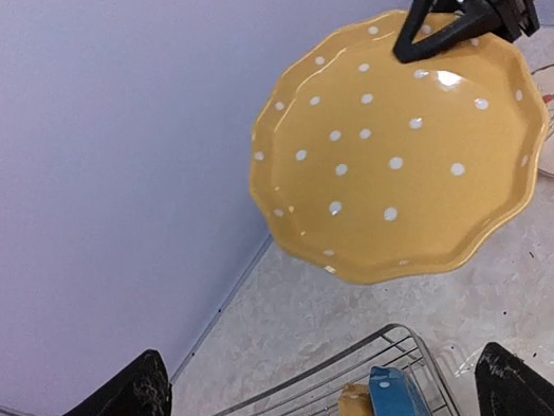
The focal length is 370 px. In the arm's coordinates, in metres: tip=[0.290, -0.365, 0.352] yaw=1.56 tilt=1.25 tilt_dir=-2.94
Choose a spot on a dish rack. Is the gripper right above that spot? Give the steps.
Dish rack: at (297, 410)
Spot straight below the gripper: (496, 415)
Error right in the image ≈ -0.260 m
Error up in the image ≈ 0.048 m
Image right, in the arm's axes = (cos(yaw), sin(yaw)) = (cos(1.56), sin(1.56)) = (0.011, 1.000)
Image up, in the arm's axes = (-sin(yaw), cos(yaw)) = (-1.000, 0.011)
Move = error right * image right + error up * image up = -0.260 * (0.011, 1.000) + 0.048 * (-1.000, 0.011) = (-0.051, -0.259) m
New position = tip + move = (0.290, -0.365) + (-0.051, -0.259) = (0.239, -0.624) m
Distance to move = sqrt((-0.051)^2 + (-0.259)^2) = 0.264 m
Lined up (within 0.02 m)? 0.264 >= 0.02, so no
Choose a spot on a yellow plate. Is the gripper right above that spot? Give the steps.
Yellow plate: at (389, 164)
Spot straight below the gripper: (496, 415)
Error right in the image ≈ 0.008 m, after correcting for the viewing angle (in raw pixels, the point is left of the landing spot)
Error up in the image ≈ 0.136 m
Image right, in the arm's axes = (cos(yaw), sin(yaw)) = (cos(1.56), sin(1.56)) = (0.011, 1.000)
Image up, in the arm's axes = (-sin(yaw), cos(yaw)) = (-1.000, 0.011)
Move = error right * image right + error up * image up = 0.008 * (0.011, 1.000) + 0.136 * (-1.000, 0.011) = (-0.136, 0.009) m
New position = tip + move = (0.290, -0.365) + (-0.136, 0.009) = (0.154, -0.356) m
Distance to move = sqrt((-0.136)^2 + 0.009^2) = 0.136 m
Lined up (within 0.02 m)? 0.136 >= 0.02, so no
